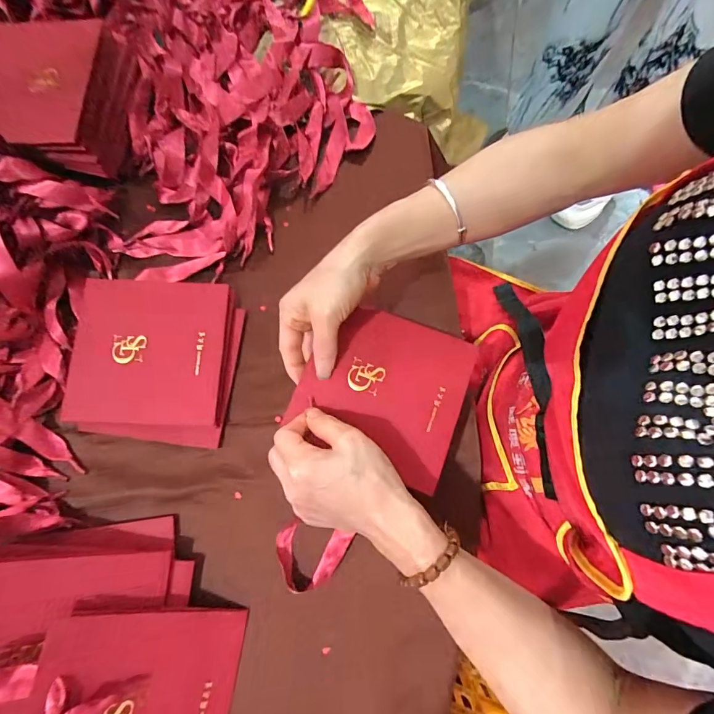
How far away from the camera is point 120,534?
0.339 m

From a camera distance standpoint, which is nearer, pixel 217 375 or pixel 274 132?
pixel 217 375

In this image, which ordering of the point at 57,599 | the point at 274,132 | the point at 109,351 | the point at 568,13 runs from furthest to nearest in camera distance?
the point at 568,13 > the point at 274,132 > the point at 109,351 > the point at 57,599

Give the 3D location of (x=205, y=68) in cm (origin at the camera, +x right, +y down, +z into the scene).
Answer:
(-17.1, -32.6, 43.6)

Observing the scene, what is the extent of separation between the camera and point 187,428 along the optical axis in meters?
0.359

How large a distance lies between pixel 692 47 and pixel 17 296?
982 mm

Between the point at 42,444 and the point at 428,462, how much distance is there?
1.163 ft

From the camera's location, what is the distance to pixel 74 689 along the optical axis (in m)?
0.267

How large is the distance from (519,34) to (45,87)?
1308mm

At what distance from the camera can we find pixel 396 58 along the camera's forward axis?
0.468 meters

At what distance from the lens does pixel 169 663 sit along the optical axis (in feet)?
0.991

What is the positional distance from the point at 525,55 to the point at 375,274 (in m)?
1.241

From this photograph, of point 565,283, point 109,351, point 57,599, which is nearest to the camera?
point 57,599

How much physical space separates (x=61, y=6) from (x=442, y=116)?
18.19 inches

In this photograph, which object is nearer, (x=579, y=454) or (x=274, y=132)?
(x=579, y=454)

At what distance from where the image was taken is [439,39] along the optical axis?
1.562 feet

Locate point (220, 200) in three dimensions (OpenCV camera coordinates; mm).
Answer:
(-146, -168, 413)

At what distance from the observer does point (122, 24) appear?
19.40 inches

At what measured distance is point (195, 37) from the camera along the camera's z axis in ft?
1.532

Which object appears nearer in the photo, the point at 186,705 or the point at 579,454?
the point at 579,454

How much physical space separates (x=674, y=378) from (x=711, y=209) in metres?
0.077

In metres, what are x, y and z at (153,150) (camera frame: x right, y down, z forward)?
(-0.231, -0.235, 0.440)

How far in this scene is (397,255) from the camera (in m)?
0.316
